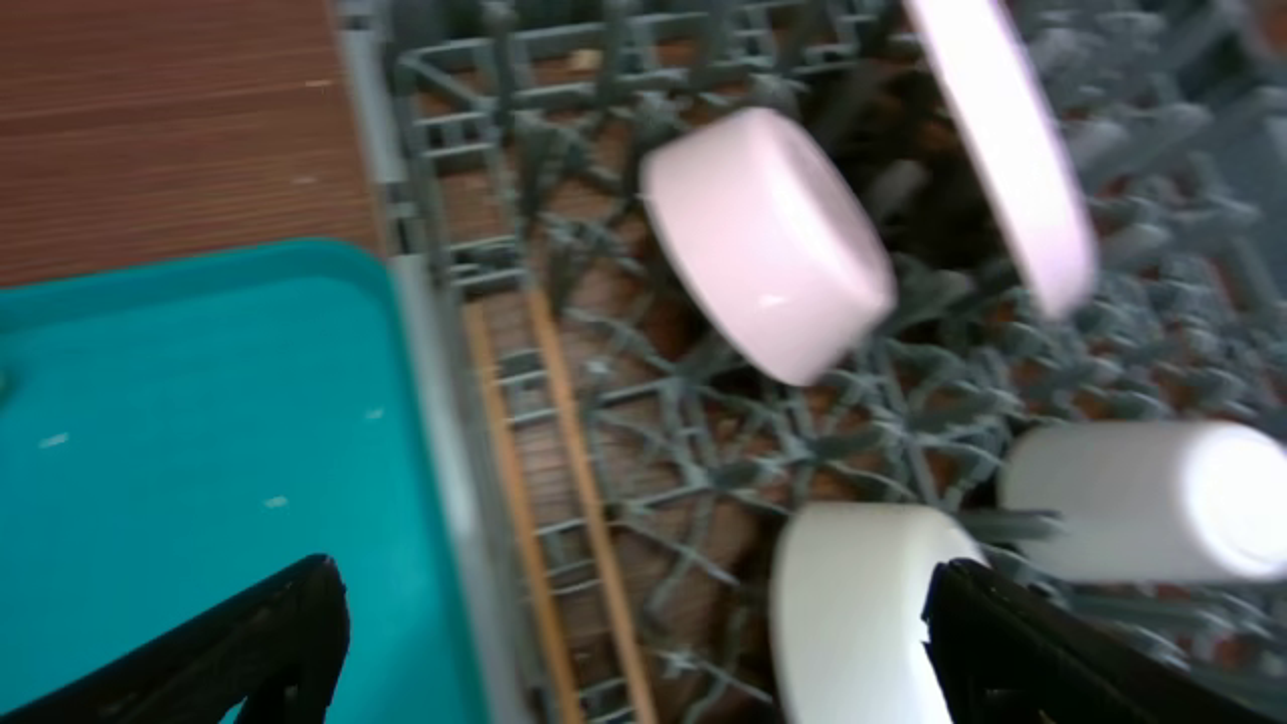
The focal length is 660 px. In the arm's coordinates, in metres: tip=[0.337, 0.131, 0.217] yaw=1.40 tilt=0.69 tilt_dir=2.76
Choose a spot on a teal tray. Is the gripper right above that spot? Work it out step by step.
Teal tray: pixel (216, 455)
Spot straight below the gripper: (561, 548)
Gap right in the image: about -0.157 m
Gap up in the image: about 0.039 m
Image right, in the arm's axes = (cos(yaw), sin(yaw)) = (cos(1.40), sin(1.40)) = (0.170, 0.985)
Image up, in the arm's axes = (-sin(yaw), cos(yaw)) = (-0.985, 0.170)
Move = gap right * image right + gap up * image up = -0.157 * (0.170, 0.985) + 0.039 * (-0.985, 0.170) = (-0.065, -0.148) m
Goal = tip + move = (0.337, 0.131) + (-0.065, -0.148) = (0.272, -0.017) m
Length of the move = sqrt((-0.065)^2 + (-0.148)^2) = 0.162 m
Lined up (within 0.02 m)? 0.162 >= 0.02, so no
